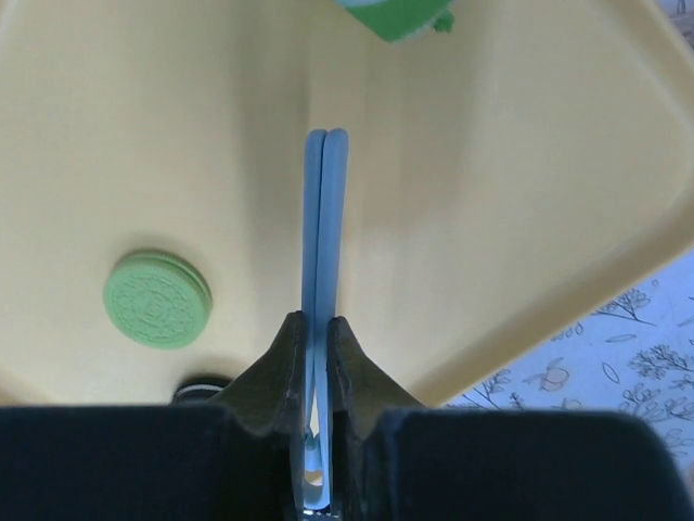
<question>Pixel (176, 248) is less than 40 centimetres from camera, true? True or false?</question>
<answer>True</answer>
